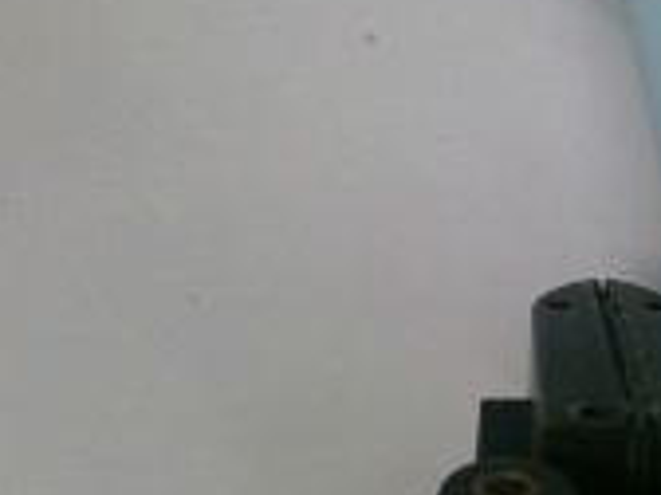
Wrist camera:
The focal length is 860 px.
the spot at pixel <210, 25> camera depth = 17 cm.
the spot at pixel <88, 394> range from camera = 16 cm.
the spot at pixel <167, 13> depth estimate = 17 cm.
distance camera to the spot at pixel <123, 477> = 15 cm.
the spot at pixel <100, 273> distance to camera = 16 cm.
the spot at pixel <285, 159> camera range = 15 cm.
